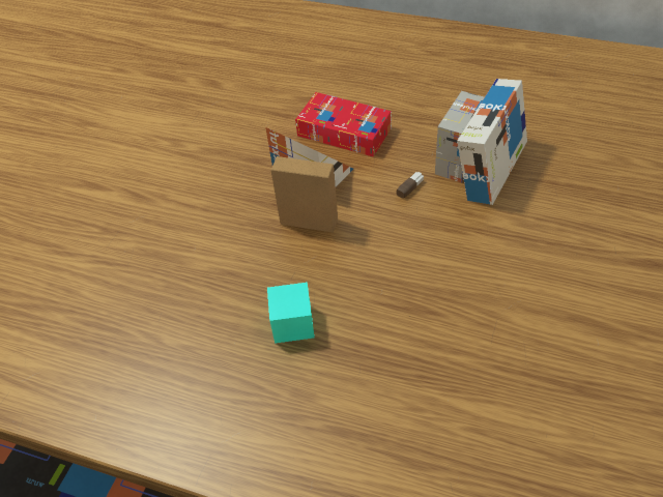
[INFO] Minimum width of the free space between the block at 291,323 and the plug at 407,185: 191 millimetres
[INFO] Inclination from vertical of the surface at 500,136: 13 degrees
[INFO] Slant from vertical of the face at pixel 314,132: 0 degrees
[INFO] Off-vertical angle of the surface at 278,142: 0 degrees
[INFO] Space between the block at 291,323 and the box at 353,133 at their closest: 245 millimetres
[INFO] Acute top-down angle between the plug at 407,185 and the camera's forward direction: 46 degrees
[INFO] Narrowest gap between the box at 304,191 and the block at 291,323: 108 millimetres
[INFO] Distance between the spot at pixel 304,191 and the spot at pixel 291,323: 161 millimetres
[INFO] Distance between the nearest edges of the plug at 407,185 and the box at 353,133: 65 millimetres
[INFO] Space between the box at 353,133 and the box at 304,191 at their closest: 115 millimetres
